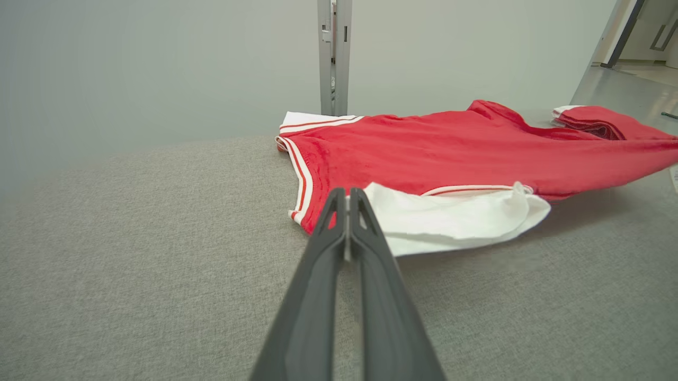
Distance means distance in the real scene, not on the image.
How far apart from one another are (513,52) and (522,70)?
92 mm

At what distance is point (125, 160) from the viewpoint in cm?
35.6

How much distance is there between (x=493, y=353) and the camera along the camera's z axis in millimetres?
168

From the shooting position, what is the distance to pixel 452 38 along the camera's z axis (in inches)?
29.23

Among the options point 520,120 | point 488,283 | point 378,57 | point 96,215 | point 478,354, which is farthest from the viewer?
point 378,57

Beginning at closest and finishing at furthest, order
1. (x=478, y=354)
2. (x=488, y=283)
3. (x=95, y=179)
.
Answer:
(x=478, y=354) < (x=488, y=283) < (x=95, y=179)

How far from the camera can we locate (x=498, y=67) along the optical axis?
33.28 inches

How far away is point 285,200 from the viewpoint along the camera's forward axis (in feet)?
0.904

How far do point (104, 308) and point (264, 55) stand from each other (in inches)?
24.06

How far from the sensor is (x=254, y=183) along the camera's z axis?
11.87 inches

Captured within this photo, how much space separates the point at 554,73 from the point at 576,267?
1045 millimetres

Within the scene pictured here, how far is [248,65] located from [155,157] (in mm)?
382

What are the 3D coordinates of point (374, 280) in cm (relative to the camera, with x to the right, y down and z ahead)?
(0.9, 2.6, 6.8)

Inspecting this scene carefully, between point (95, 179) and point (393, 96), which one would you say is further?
point (393, 96)

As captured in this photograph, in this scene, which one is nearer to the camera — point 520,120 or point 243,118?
point 520,120

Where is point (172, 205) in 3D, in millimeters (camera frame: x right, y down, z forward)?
(-177, 25, 272)

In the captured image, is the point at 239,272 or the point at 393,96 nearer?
the point at 239,272

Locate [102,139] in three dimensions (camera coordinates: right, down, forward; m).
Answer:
(-0.602, -0.107, 0.637)

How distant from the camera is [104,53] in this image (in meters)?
0.544

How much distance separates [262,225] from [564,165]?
34.4 centimetres

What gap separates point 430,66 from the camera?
0.771 meters

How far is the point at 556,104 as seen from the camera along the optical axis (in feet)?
3.351

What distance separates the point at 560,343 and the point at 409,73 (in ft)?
2.409
